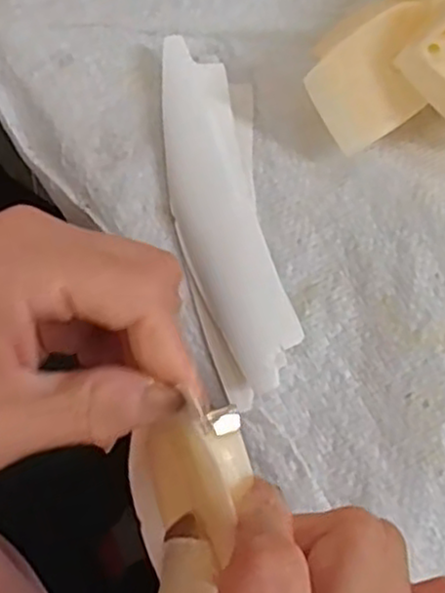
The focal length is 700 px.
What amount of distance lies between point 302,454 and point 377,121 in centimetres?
14.1

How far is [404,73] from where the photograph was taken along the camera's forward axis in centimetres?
28.3

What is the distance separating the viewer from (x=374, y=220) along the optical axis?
305 millimetres

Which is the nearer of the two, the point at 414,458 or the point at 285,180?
the point at 414,458

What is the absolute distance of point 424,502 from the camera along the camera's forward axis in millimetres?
281

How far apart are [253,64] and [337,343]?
13.6 cm

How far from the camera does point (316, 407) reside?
296 millimetres

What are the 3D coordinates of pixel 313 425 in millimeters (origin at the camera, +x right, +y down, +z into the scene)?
(37, 52, 295)

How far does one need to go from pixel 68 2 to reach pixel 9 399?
225 millimetres

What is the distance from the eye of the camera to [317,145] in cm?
31.3

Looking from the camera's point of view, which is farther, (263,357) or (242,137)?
(242,137)

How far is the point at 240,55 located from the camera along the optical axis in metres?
0.325

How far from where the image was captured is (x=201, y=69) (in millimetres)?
308

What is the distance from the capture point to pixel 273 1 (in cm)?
32.7

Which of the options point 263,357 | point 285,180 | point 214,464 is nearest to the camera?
point 214,464

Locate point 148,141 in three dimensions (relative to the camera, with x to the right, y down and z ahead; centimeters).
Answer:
(-3.3, -7.1, 31.7)

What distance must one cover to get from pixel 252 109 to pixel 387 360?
0.127m

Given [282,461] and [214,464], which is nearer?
[214,464]

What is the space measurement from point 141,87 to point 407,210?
5.30 inches

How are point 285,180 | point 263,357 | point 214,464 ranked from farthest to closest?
point 285,180 > point 263,357 > point 214,464

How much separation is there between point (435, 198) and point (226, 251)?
0.094 meters

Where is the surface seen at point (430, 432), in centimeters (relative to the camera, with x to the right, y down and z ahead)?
(8.2, 5.3, 28.4)

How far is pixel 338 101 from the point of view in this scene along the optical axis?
28.0 centimetres
